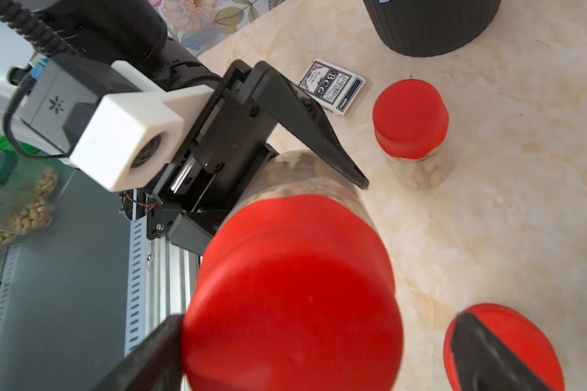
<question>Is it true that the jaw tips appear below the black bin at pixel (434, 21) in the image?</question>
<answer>Yes</answer>
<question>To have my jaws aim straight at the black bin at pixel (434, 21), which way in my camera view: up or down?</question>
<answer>Up</answer>
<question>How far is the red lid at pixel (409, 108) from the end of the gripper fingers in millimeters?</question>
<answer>236 mm</answer>
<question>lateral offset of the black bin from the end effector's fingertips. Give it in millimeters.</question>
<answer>140 mm to the right</answer>
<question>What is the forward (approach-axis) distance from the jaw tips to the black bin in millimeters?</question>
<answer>361 mm</answer>
